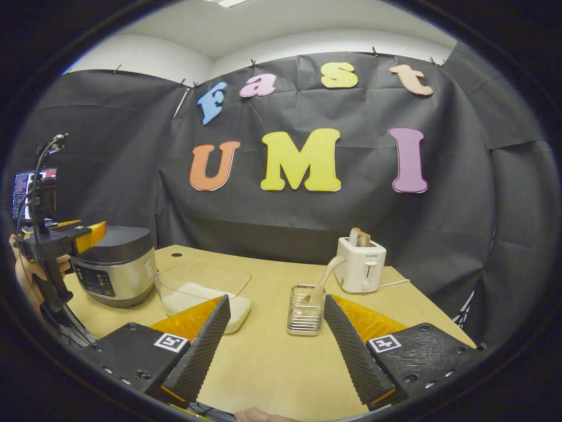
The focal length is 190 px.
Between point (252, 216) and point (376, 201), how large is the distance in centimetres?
53.2

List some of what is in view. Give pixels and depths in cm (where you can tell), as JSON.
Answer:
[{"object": "white toaster", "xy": [363, 266], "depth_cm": 49.0}, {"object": "wooden table", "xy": [267, 363], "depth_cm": 22.5}, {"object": "wooden spoon", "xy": [326, 275], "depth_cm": 39.5}, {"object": "wire chopstick holder", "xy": [305, 310]}, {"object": "rice cooker", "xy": [113, 266], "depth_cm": 27.7}]

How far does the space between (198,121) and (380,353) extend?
1327mm

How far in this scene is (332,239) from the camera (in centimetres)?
75.1

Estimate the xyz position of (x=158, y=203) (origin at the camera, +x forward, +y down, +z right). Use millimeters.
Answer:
(1014, -70, -744)

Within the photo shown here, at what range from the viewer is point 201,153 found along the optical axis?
97.0cm

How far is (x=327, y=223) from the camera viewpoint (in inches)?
29.56

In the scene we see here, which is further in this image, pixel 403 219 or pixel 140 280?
pixel 403 219

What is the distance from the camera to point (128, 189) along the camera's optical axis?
0.84 metres

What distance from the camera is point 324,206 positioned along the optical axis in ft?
2.47

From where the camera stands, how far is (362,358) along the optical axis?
5.4cm

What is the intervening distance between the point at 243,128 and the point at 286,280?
83.8 centimetres

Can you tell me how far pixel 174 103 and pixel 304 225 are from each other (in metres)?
1.31

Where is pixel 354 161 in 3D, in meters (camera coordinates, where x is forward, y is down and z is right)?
(0.702, -0.226, 0.288)

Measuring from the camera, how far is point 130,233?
388 mm

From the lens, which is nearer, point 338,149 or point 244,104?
point 338,149

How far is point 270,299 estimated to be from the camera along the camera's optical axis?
47.5 cm

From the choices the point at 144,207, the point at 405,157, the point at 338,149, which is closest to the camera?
the point at 405,157
